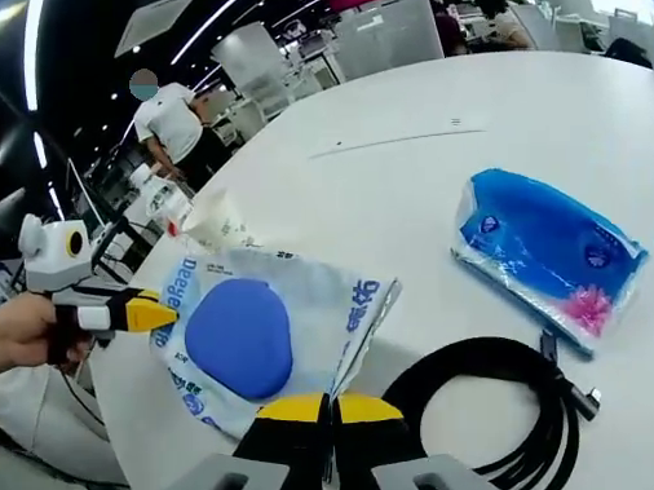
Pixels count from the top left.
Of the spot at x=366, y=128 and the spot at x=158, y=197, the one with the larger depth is the spot at x=366, y=128.
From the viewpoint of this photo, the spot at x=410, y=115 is 16.5 inches away.
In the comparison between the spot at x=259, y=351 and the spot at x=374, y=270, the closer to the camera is the spot at x=259, y=351.
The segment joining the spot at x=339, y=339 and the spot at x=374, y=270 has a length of 3.8 inches.
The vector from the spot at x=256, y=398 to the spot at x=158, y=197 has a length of 11.9 inches.
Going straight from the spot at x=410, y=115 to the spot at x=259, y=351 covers 17.0 inches.
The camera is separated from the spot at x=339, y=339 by 5.7 inches.
